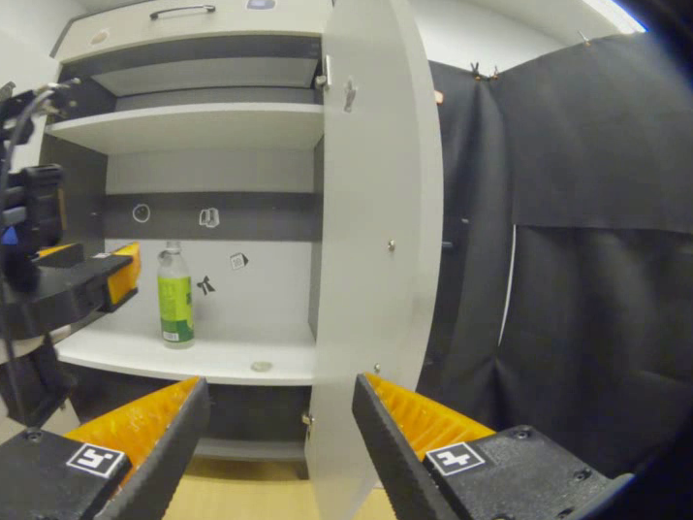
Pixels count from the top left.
proximity winner pixel (512, 325) vs pixel (395, 343) - pixel (395, 343)
farther from lens, pixel (98, 325) or pixel (483, 229) - pixel (483, 229)
camera distance pixel (329, 295) minus pixel (399, 78) - 21.0 cm
measured distance pixel (98, 325) to pixel (512, 325) - 131.4 cm
d(pixel (483, 229), pixel (455, 466)) - 110.7 cm
viewer distance to pixel (455, 466) - 6.7 cm
